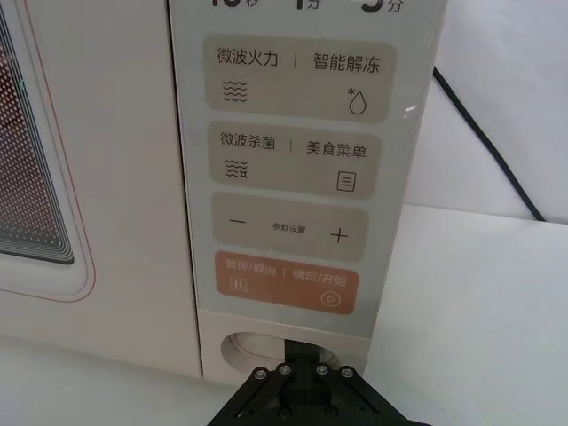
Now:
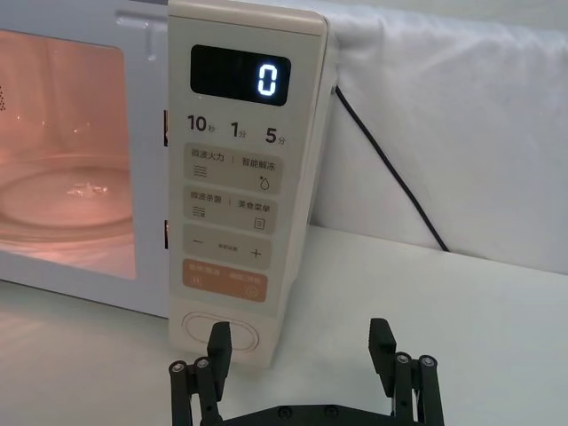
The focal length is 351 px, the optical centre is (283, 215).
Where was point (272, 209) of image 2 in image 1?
[372, 151]
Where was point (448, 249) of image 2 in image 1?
[543, 218]
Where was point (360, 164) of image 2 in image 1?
[427, 116]
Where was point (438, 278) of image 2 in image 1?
[545, 255]
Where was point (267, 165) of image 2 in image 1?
[364, 63]
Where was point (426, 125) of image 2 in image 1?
[520, 52]
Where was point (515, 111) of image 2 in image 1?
out of view
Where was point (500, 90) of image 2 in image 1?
out of view
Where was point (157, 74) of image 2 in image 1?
out of view
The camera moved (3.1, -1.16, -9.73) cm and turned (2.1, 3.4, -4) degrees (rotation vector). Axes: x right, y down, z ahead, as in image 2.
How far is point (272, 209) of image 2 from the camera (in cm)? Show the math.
In image 1: (372, 151)
Lens distortion: small
With the camera's turn undone = (372, 151) rotated by (-2.1, -3.4, 4) degrees = (353, 170)
Disparity in x = 353 - 272 = 81 px
Pixels from centre = 353 - 283 = 70 px
Depth = (focal length * move right - pixels from centre * move ahead) / disparity = (351 * 3.1 - 70 * (-9.73)) / 81 = (1088.1 - (-681.1)) / 81 = 1769.2 / 81 = 21.8 cm
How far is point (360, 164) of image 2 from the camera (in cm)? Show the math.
In image 1: (427, 116)
Lens distortion: small
With the camera's turn undone = (427, 116) rotated by (-2.1, -3.4, 4) degrees = (408, 141)
Disparity in x = 408 - 360 = 48 px
Pixels from centre = 408 - 283 = 125 px
Depth = (focal length * move right - pixels from centre * move ahead) / disparity = (351 * 3.1 - 125 * (-9.73)) / 48 = (1088.1 - (-1216.25)) / 48 = 2304.35 / 48 = 48.0 cm
